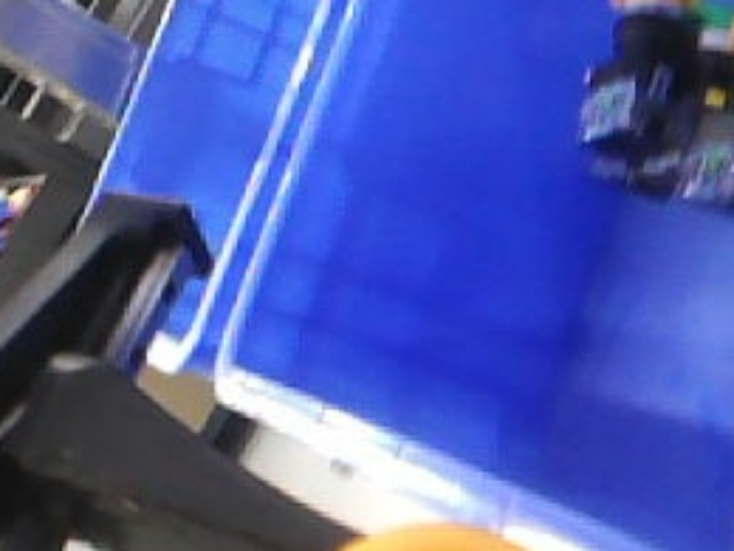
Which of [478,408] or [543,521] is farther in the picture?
[478,408]

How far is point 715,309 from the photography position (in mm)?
578

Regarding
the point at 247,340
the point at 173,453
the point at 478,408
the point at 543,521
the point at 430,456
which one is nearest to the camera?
the point at 173,453

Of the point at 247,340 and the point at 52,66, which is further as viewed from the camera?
the point at 52,66

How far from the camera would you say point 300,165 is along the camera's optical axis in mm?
606

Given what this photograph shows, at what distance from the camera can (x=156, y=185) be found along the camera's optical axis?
1.051 meters

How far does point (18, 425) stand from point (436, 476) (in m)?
0.195

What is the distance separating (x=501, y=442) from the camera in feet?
2.131

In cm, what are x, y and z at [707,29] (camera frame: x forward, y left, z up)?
(59.9, -14.4, 10.5)

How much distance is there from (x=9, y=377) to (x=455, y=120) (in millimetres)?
419

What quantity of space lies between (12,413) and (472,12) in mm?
438

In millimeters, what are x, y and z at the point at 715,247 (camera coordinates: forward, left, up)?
(592, -146, 12)

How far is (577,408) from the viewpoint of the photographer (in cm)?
63.9

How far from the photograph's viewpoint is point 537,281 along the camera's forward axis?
0.652m

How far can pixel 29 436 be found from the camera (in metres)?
0.216

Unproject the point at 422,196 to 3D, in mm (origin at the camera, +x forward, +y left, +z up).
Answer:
(628, -25, 36)

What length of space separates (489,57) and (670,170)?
100 millimetres

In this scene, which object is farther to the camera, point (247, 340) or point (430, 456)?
point (247, 340)

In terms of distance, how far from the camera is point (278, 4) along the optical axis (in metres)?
1.070

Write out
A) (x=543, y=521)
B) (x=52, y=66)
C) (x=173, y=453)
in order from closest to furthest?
(x=173, y=453) < (x=543, y=521) < (x=52, y=66)

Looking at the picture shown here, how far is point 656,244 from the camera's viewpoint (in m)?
0.631

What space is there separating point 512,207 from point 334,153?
91 millimetres
